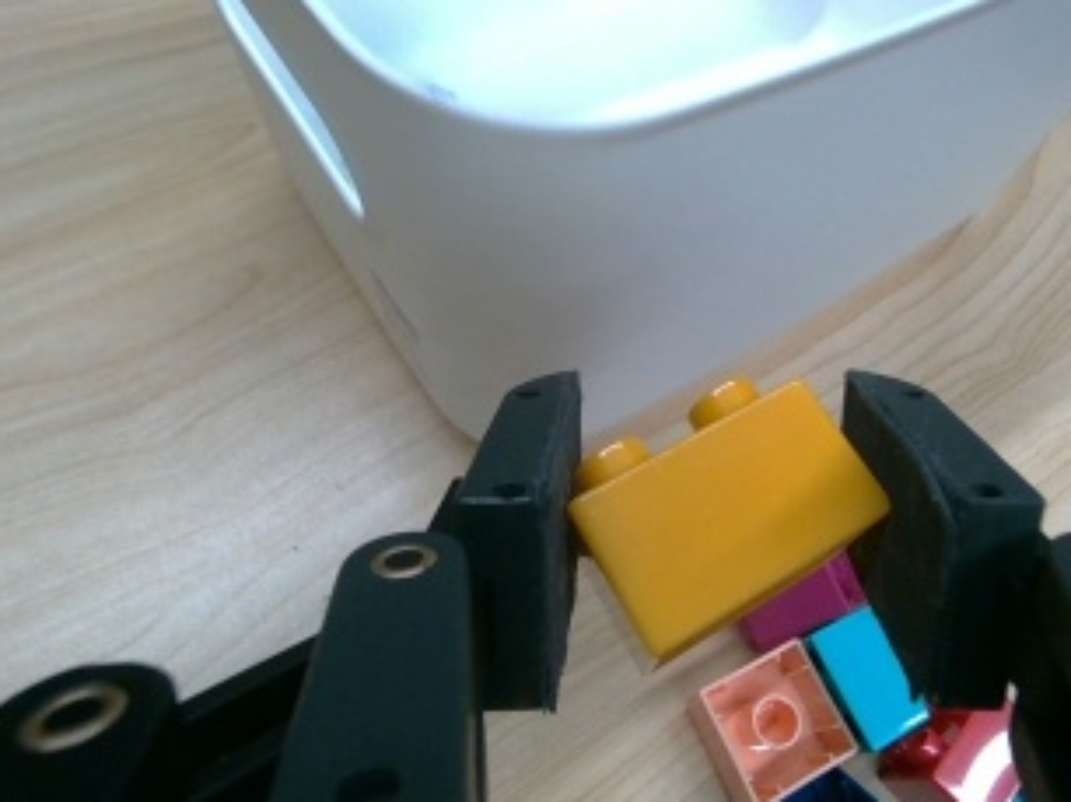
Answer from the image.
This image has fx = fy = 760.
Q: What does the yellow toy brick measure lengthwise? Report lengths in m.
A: Approximately 0.034 m.
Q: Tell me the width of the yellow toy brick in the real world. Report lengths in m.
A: I'd say 0.020 m.
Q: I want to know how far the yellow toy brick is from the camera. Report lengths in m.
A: 0.089 m.
